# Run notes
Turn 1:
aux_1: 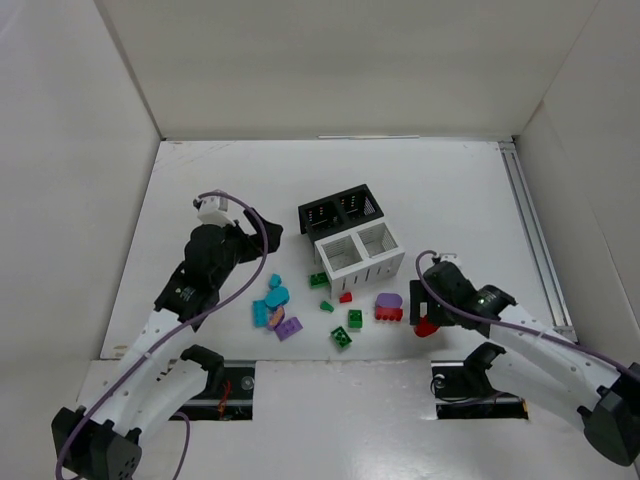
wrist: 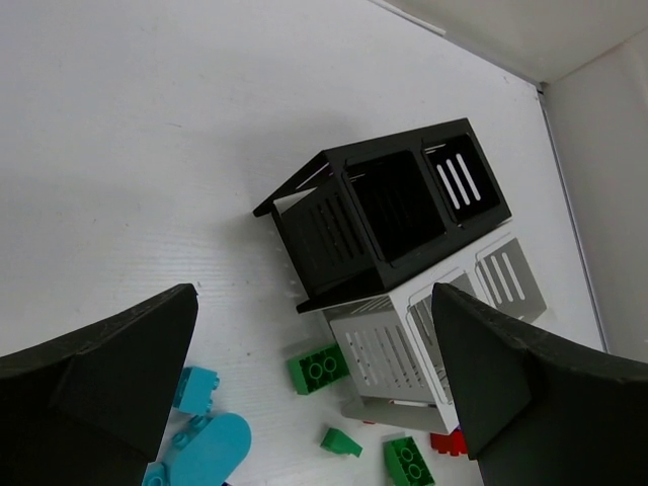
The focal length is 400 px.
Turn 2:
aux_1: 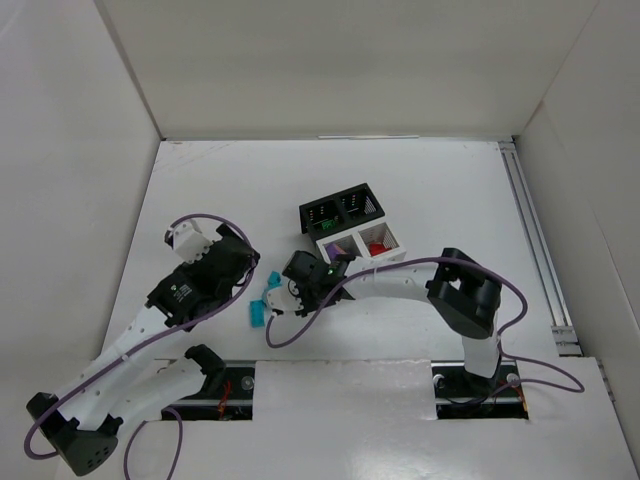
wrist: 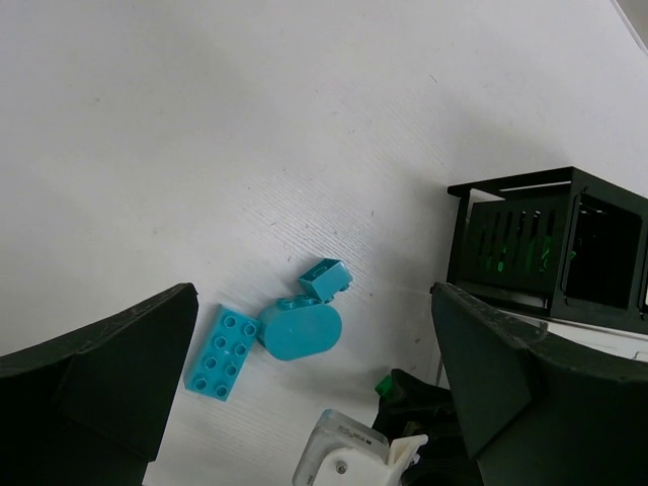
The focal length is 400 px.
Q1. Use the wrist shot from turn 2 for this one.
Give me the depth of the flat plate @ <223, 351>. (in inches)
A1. That's 11 inches.

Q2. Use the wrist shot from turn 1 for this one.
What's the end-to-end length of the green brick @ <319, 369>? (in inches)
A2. I'd put the green brick @ <319, 369> at 2 inches.

